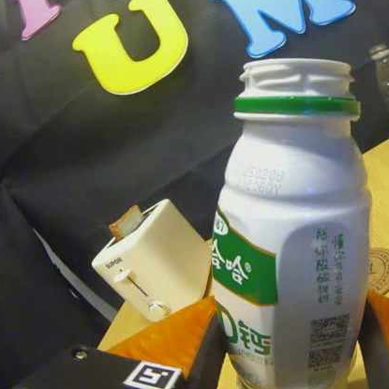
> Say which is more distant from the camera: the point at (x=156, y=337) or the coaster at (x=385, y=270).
the coaster at (x=385, y=270)
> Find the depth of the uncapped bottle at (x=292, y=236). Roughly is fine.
about 8 cm
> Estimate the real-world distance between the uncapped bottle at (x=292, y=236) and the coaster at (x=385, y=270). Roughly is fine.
about 25 cm
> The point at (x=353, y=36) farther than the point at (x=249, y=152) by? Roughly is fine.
about 50 cm
